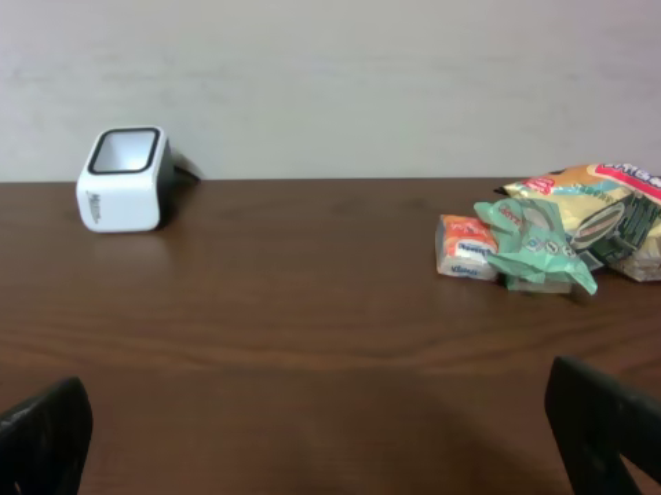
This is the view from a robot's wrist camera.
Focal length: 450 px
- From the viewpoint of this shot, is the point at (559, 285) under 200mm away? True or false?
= false
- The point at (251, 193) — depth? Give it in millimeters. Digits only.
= 574
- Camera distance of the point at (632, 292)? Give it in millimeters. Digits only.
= 399
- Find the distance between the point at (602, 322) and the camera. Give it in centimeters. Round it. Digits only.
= 37
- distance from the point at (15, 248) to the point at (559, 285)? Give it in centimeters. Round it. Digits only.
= 54
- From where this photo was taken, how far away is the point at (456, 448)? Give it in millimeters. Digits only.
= 271
